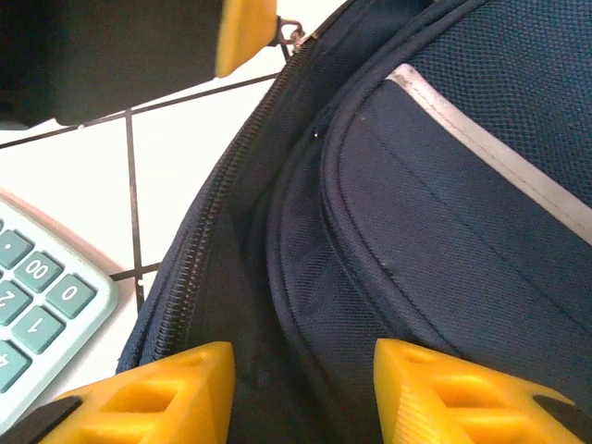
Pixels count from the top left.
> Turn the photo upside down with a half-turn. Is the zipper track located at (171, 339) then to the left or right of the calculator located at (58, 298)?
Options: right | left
left
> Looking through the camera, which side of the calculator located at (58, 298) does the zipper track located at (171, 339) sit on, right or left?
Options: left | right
right
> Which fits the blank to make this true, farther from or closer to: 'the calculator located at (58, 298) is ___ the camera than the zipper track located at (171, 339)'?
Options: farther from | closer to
farther from
